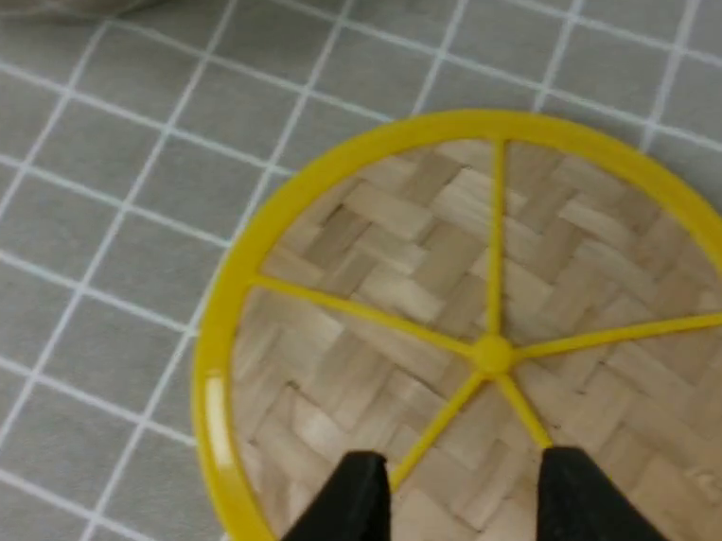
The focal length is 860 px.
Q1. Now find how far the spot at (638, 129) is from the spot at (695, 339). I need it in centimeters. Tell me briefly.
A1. Taking depth into account, the spot at (695, 339) and the spot at (638, 129) are 9.8 centimeters apart.

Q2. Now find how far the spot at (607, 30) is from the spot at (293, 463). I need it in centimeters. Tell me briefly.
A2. Taking depth into account, the spot at (293, 463) and the spot at (607, 30) are 22.7 centimeters apart.

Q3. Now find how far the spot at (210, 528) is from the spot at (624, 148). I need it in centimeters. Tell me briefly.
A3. Taking depth into account, the spot at (624, 148) and the spot at (210, 528) are 21.8 centimeters apart.

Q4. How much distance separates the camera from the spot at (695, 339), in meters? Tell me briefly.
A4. The camera sees the spot at (695, 339) at a depth of 0.304 meters.

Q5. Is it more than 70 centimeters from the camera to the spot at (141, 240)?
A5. nope

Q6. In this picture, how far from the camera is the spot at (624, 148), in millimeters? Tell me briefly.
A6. Seen from the camera, the spot at (624, 148) lies at a depth of 338 millimeters.

